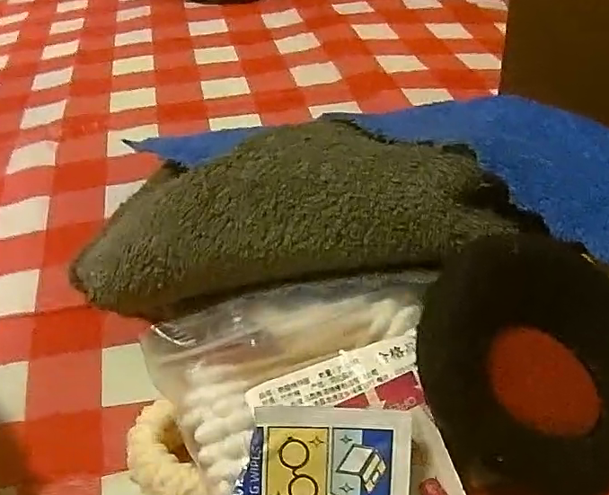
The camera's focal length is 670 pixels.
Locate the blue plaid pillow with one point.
I'd need a view that shows the blue plaid pillow, and this one doesn't.
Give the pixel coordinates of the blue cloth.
(602, 193)
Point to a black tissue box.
I don't see any black tissue box in this image.
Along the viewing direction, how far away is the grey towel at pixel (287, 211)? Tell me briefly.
It's roughly 19.7 cm from the lens.
